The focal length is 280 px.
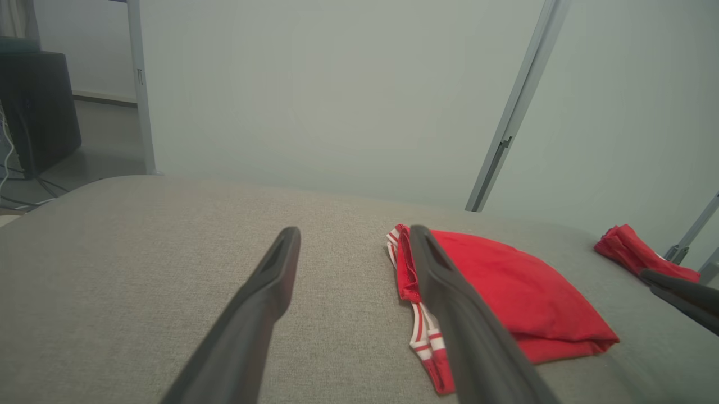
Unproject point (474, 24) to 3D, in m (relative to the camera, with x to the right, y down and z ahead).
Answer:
(0.292, -0.487, 0.680)

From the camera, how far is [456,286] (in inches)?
2.99

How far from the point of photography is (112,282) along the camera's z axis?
0.25 meters

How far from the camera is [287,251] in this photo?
0.09 m

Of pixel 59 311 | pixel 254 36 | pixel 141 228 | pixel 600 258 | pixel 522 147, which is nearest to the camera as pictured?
pixel 59 311

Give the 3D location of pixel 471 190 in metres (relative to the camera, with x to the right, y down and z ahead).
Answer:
(0.369, -0.082, 0.906)

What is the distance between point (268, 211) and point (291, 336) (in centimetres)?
22.4

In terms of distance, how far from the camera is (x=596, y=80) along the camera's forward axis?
76.5cm

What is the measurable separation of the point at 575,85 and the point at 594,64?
0.07 metres

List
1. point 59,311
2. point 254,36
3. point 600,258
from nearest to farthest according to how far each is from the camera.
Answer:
point 59,311 → point 600,258 → point 254,36

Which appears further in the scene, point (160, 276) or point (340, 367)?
point (160, 276)

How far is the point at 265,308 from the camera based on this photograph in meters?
0.07

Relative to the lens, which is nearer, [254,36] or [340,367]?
[340,367]

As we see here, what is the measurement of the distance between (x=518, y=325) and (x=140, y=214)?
1.524 ft

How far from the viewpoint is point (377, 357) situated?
0.24 m

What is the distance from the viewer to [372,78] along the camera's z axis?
28.66 inches

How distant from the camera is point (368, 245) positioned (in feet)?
1.24

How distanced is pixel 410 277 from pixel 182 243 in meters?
0.26

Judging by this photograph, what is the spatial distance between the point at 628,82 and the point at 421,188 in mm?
682

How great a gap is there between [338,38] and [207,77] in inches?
13.83

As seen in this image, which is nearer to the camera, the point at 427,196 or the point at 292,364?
the point at 292,364

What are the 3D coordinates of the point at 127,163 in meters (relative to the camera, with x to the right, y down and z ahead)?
(-1.431, -0.320, 1.639)

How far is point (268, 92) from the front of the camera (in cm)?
72.4
